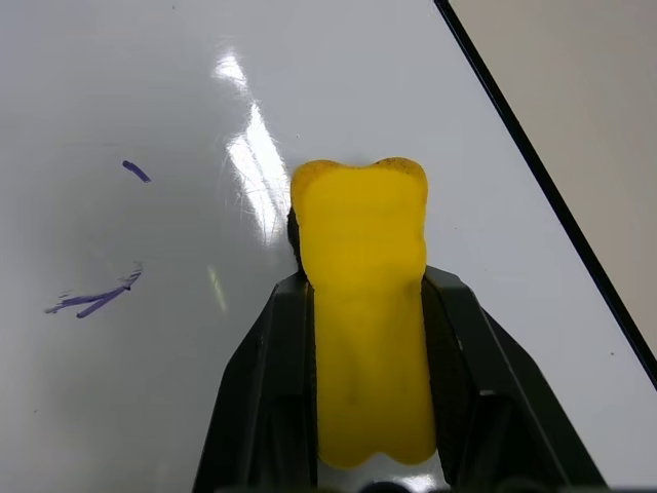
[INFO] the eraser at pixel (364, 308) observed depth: 8.5 cm
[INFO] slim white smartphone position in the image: no slim white smartphone visible
